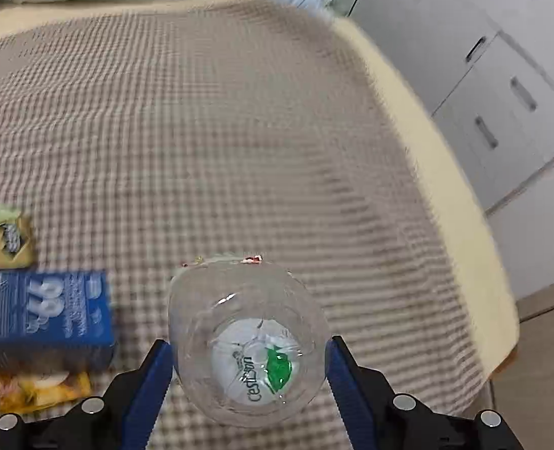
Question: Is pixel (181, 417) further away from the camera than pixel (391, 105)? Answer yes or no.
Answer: no

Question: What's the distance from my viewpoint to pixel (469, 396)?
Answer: 30.8 cm

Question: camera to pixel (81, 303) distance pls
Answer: 17.9 cm

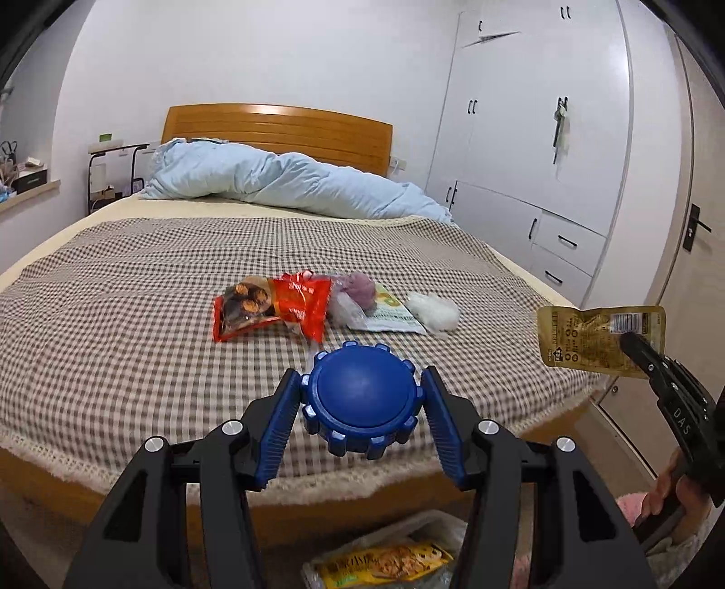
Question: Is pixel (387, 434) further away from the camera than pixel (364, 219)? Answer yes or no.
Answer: no

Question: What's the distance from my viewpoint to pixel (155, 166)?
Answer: 102.1 cm

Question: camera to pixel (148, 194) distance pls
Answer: 101.0 cm

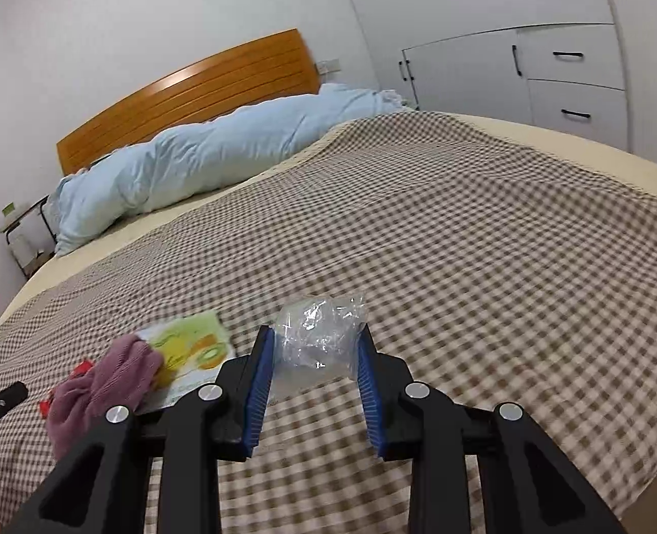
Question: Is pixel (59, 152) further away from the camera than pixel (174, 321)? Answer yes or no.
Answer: yes

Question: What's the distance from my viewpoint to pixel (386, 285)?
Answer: 28.8 cm

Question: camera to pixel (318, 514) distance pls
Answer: 13.2 cm

